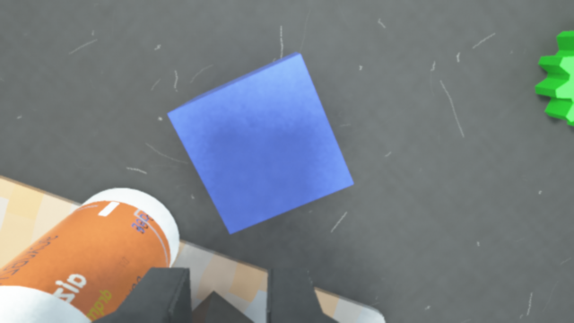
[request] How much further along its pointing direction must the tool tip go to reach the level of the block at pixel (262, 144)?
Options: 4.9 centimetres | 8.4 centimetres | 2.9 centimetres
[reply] 4.9 centimetres
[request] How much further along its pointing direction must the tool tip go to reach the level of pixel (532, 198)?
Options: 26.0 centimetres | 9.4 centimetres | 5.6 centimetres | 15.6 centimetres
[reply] 9.4 centimetres
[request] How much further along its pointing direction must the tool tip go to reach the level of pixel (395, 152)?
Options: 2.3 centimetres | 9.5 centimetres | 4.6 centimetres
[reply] 9.5 centimetres
